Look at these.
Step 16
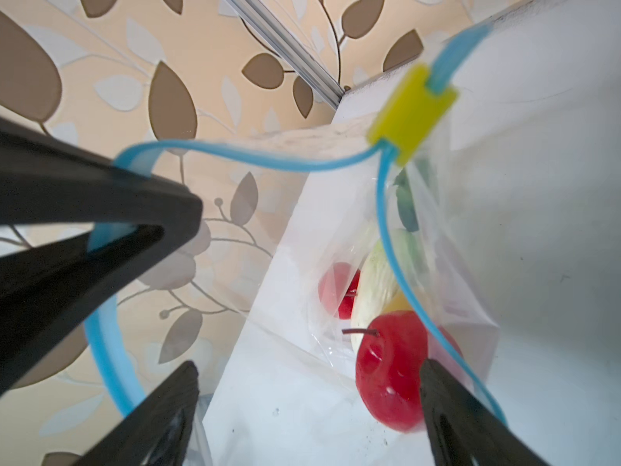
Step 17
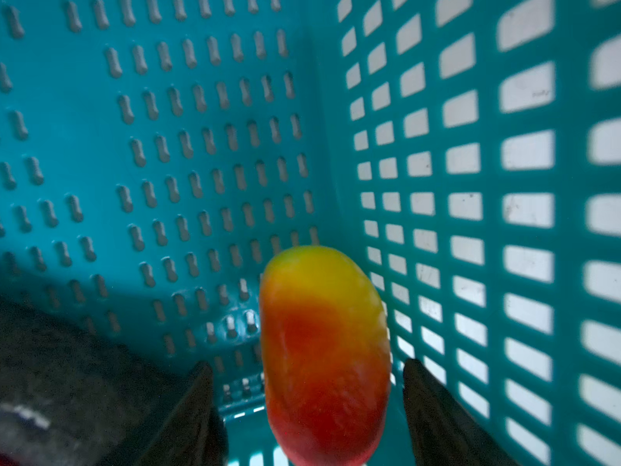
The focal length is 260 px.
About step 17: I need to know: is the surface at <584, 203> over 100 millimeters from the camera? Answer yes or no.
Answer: no
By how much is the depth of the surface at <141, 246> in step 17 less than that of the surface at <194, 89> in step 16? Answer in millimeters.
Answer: 393 millimeters
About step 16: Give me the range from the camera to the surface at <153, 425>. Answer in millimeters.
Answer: roughly 69 millimeters
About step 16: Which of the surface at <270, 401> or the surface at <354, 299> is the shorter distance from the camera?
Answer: the surface at <354, 299>
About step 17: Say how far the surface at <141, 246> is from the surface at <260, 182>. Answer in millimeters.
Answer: roughly 54 millimeters
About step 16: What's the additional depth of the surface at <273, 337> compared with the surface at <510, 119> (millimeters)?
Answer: roughly 169 millimeters
